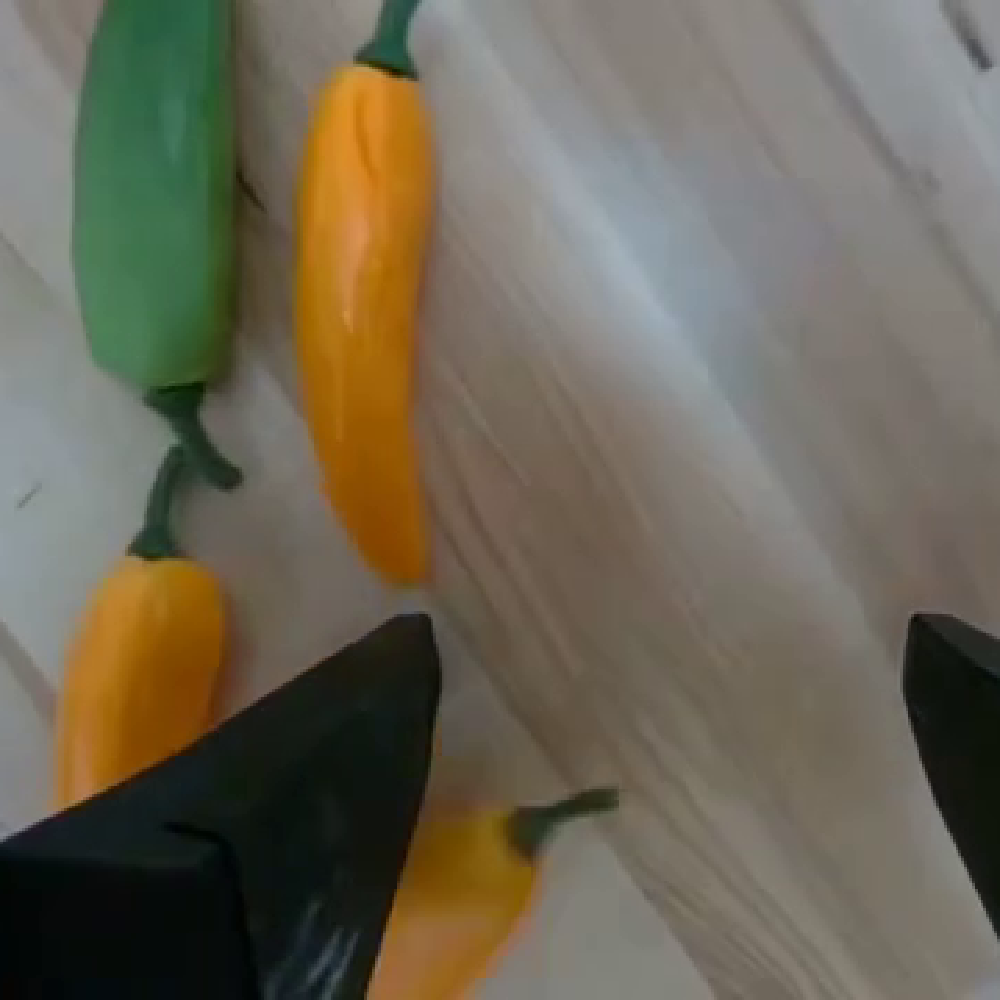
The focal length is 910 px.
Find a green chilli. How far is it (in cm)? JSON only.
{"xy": [151, 234], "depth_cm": 9.4}
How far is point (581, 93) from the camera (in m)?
0.11
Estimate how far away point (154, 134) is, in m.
0.09
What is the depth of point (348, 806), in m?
0.08
